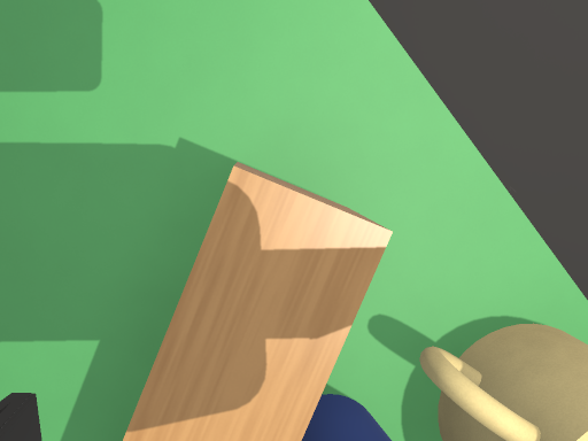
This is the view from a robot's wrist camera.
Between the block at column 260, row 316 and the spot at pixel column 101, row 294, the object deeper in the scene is the spot at pixel column 101, row 294.
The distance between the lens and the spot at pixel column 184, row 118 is 22.0 cm.
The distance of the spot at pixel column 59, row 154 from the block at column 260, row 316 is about 12.1 cm.
